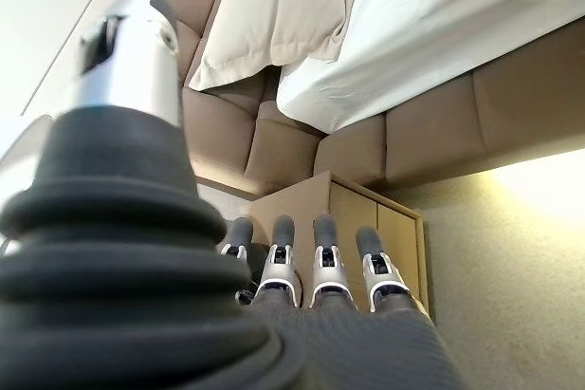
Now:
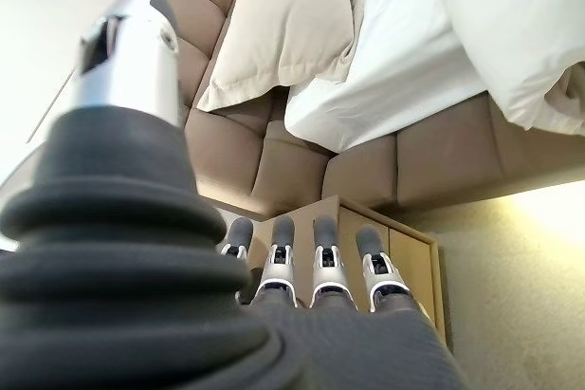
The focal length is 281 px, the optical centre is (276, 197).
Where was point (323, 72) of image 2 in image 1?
[315, 51]
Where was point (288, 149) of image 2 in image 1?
[280, 129]
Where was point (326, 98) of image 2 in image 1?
[318, 77]
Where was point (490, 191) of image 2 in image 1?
[473, 166]
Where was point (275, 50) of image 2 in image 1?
[267, 29]
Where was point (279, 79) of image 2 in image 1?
[271, 58]
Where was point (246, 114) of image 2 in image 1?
[239, 93]
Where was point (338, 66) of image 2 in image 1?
[329, 46]
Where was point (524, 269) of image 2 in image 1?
[502, 241]
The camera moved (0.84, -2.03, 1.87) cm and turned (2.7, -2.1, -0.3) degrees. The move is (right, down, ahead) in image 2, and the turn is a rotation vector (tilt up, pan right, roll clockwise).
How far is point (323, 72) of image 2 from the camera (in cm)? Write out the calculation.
Same point in image 1: (315, 51)
Lens distortion: small
Without the rotation = (315, 51) rotated by (-2.7, 2.1, 0.3) degrees = (325, 67)
Parallax in y = 67 - 72 = -5 px, too small to triangulate
Depth ≈ 65.9 cm
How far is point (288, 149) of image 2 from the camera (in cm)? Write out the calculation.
Same point in image 1: (280, 129)
Lens distortion: small
Without the rotation = (280, 129) rotated by (-2.7, 2.1, 0.3) degrees = (291, 143)
Parallax in y = 143 - 149 = -6 px, too small to triangulate
Depth ≈ 81.1 cm
